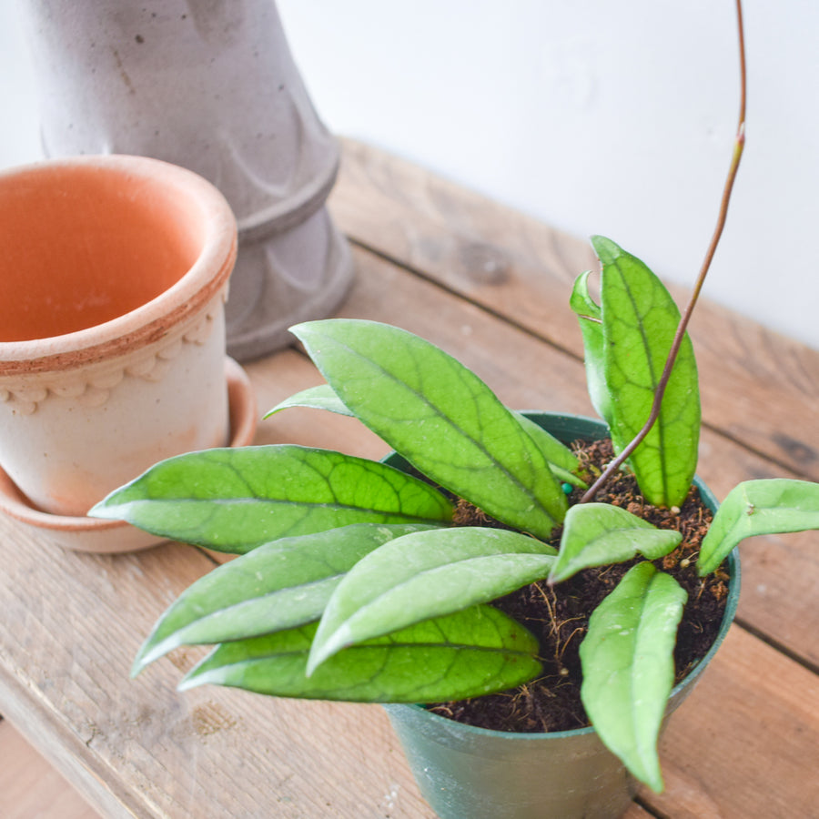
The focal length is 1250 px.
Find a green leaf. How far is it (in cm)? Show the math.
Position in the image: (384, 663)
Edge pixels: (187, 674), (537, 650)
Size in the image = √((537 - 187)² + (674 - 650)²) = 351 px
Physical size ≈ 10.0 cm
Distance from the camera = focal length × physical size / size in the image = 1250 × 10.0 / 351 = 35.6 cm
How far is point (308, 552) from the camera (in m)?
0.36
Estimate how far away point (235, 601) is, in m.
0.34
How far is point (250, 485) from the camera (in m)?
0.39
